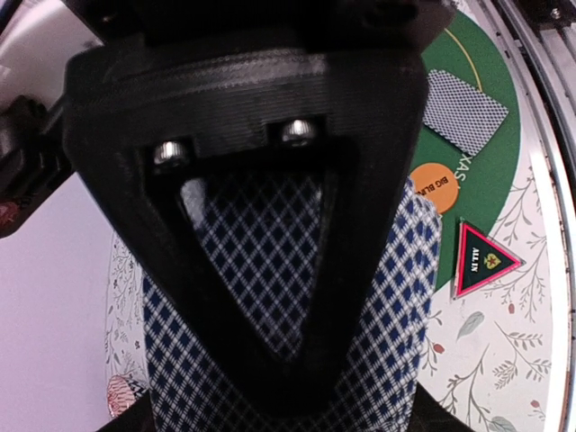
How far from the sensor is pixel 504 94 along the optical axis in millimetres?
228

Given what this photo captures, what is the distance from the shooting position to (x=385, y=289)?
0.06 m

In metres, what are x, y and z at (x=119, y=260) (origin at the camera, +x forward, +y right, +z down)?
(0.545, -0.330, 0.097)

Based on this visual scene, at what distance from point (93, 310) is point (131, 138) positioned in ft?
2.09

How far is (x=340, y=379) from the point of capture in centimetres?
6.0

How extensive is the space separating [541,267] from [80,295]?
0.70m

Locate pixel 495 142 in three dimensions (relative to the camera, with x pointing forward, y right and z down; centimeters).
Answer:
(22.7, 18.9, -6.2)

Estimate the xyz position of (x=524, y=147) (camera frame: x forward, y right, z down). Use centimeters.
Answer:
(21.1, 21.1, -5.7)

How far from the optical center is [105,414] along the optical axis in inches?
18.67

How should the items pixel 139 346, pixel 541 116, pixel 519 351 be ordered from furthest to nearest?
pixel 139 346 > pixel 541 116 > pixel 519 351

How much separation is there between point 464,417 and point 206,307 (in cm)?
26.3

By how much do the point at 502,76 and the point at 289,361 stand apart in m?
0.32

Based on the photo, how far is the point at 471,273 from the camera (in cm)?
21.7

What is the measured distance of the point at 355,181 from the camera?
0.05 m

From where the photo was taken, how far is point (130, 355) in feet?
1.51

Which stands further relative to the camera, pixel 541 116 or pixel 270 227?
pixel 541 116

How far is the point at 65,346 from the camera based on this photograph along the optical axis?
0.45 meters

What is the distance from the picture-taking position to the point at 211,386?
0.06m

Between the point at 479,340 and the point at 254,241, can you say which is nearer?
the point at 254,241

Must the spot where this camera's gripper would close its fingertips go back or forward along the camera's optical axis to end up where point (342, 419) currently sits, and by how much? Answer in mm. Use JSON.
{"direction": "back", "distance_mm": 34}

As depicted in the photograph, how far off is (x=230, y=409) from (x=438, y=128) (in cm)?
28.0

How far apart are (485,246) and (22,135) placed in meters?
0.29

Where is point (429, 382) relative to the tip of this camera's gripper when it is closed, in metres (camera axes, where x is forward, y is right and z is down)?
(0.121, 0.123, 0.093)

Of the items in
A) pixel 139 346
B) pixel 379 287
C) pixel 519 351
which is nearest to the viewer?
pixel 379 287

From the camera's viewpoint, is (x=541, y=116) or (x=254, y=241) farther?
(x=541, y=116)

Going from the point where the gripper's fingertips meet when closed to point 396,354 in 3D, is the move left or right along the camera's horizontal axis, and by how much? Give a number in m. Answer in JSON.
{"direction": "right", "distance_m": 0.024}

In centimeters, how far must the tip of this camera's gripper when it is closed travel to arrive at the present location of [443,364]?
19.3
